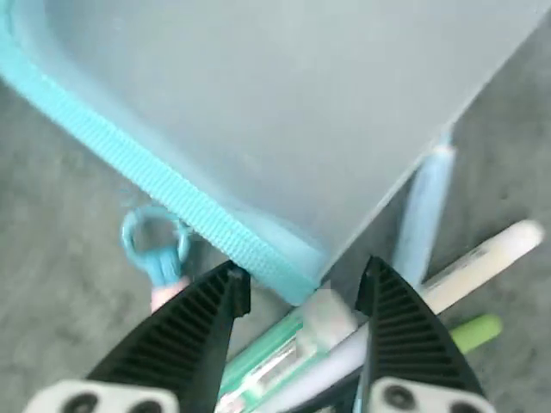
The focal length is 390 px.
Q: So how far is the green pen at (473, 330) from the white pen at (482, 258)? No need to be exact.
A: ~0.03 m.
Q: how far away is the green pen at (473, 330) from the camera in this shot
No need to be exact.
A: ~0.16 m.
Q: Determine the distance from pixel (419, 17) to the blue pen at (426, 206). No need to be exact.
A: ~0.07 m.
